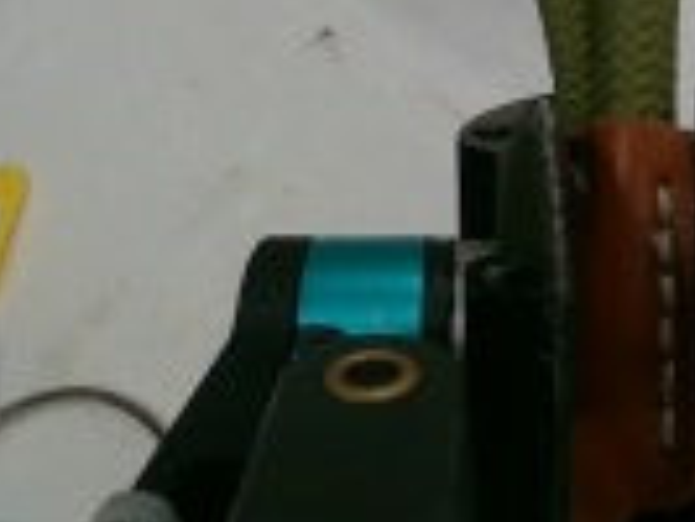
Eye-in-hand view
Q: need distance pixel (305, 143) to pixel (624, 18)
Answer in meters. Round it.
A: 0.23 meters
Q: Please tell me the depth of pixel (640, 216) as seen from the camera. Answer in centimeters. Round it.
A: 10 centimeters
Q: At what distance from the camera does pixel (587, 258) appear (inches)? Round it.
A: 4 inches
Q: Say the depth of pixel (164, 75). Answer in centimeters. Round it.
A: 36 centimeters
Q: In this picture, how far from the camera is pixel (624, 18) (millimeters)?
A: 100 millimeters
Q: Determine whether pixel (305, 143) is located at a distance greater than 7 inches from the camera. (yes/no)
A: Yes
